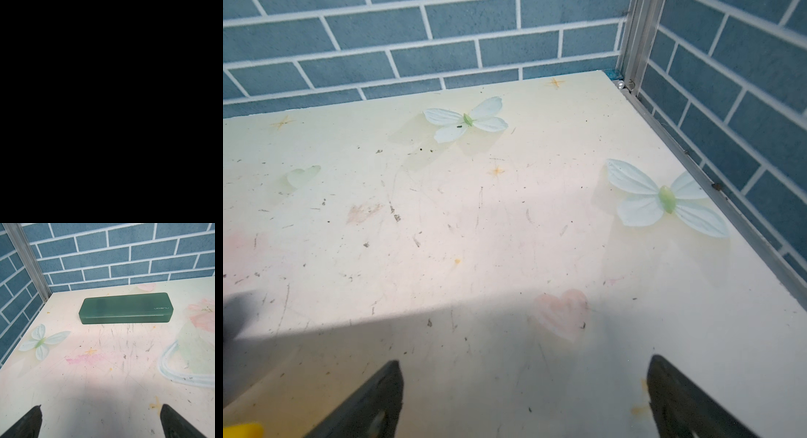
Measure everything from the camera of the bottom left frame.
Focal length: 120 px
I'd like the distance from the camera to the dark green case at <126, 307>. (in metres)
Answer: 0.272 m
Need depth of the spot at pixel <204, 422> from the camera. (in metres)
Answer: 0.140 m
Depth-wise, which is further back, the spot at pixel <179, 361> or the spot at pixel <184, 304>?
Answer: the spot at pixel <184, 304>
